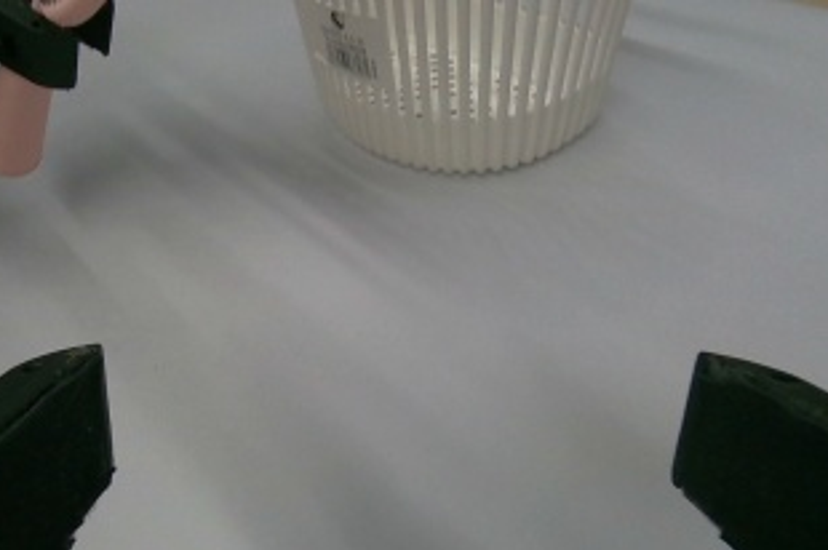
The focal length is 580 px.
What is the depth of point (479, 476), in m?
0.18
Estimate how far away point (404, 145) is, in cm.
26.3
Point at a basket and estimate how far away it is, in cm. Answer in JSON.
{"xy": [463, 81], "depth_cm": 22.4}
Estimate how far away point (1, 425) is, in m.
0.06
